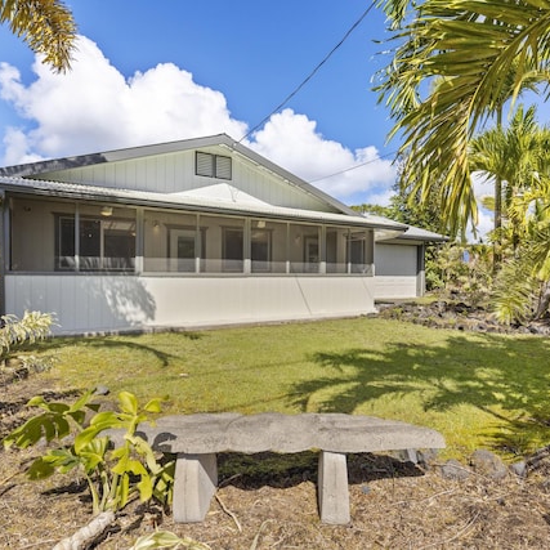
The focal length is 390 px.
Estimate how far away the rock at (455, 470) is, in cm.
272.1
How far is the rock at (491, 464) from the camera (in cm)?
282.8
